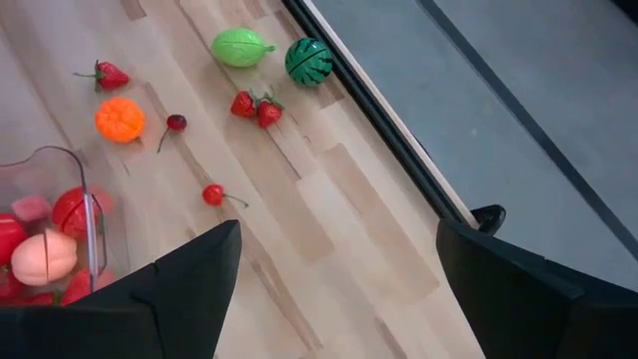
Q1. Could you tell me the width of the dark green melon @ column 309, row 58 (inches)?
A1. 2.3 inches or so.

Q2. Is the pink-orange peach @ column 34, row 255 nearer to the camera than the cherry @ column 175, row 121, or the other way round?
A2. The pink-orange peach is closest.

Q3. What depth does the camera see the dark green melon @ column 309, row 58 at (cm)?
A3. Estimated at 40.8 centimeters.

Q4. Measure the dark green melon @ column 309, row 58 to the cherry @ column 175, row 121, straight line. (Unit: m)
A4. About 0.183 meters.

